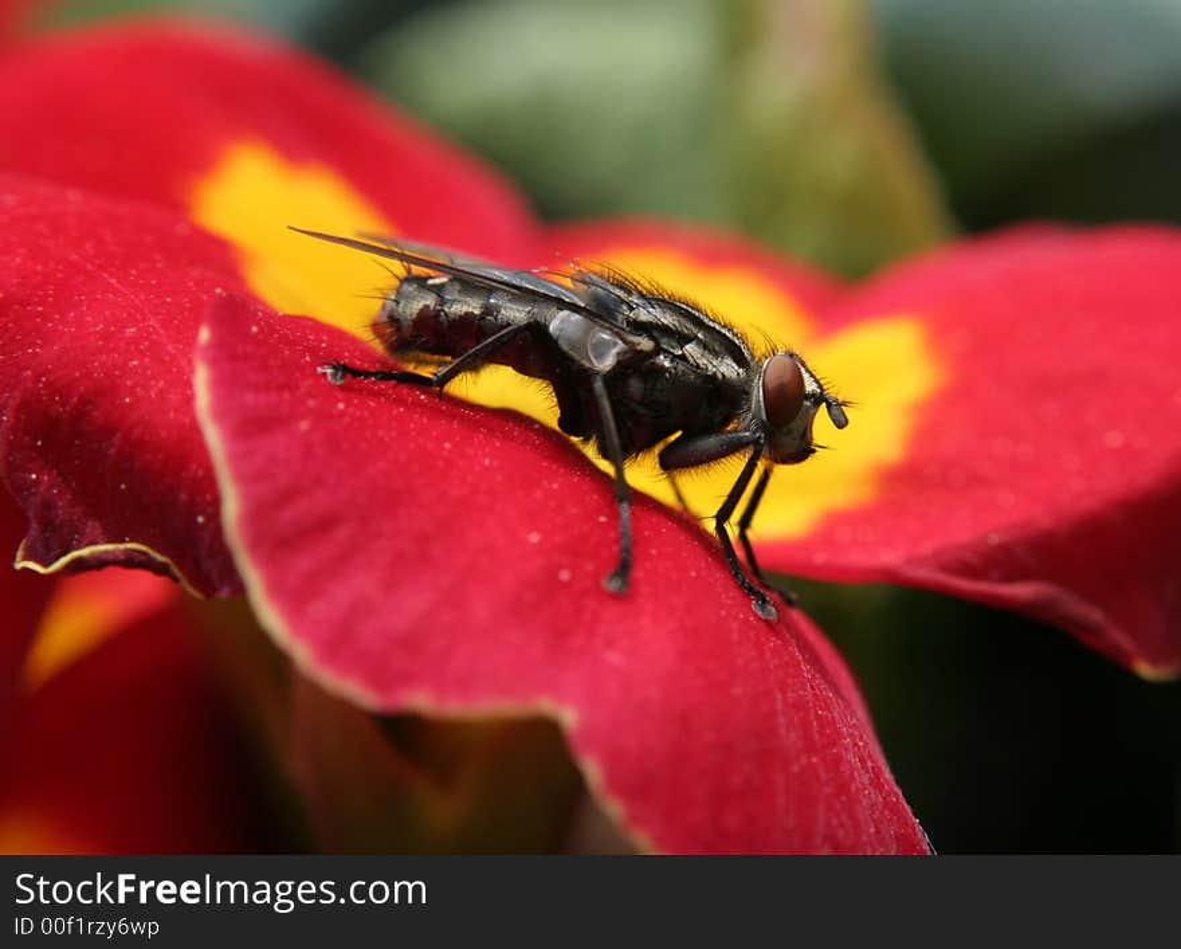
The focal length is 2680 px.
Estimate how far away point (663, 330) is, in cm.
5.7
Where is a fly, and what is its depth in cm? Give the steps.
Location: (609, 373)
Opposite edges: (291, 228), (803, 458)
Apparent size = √((803 − 291)² + (458 − 228)²) = 561 px
Physical size ≈ 1.2 cm
Distance from the camera = focal length × physical size ÷ apparent size = 2680 × 1.2 ÷ 561 = 5.7 cm
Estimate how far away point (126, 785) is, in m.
0.067
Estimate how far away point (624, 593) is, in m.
0.050
